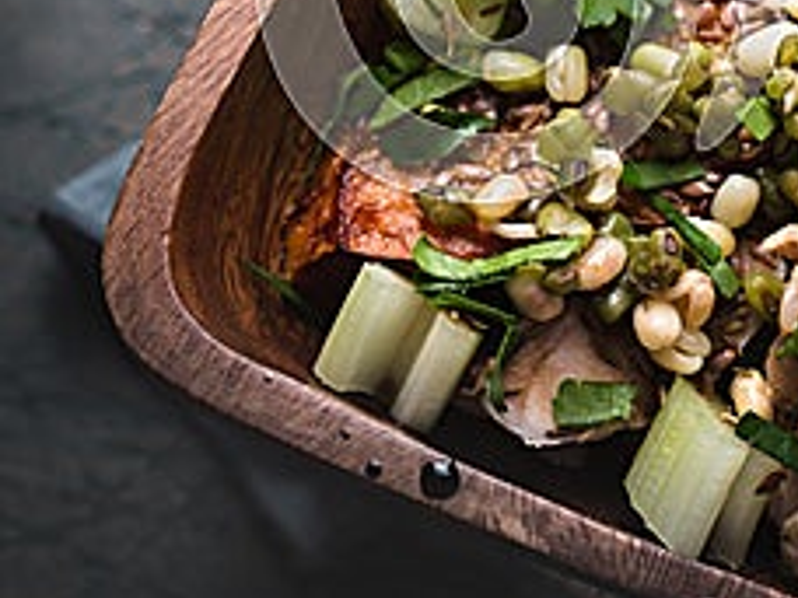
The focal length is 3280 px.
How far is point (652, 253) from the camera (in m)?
0.49
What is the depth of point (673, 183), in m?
0.51
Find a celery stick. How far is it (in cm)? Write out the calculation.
Pixel: (684, 470)
Edge pixels: (673, 550), (694, 389)
Size in pixels = √((694 − 673)² + (550 − 389)²) = 162 px
Real size ≈ 2.4 cm
Distance from the camera = focal length × real size ÷ size in pixels = 3280 × 2.4 ÷ 162 = 48.6 cm
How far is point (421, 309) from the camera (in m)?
0.50
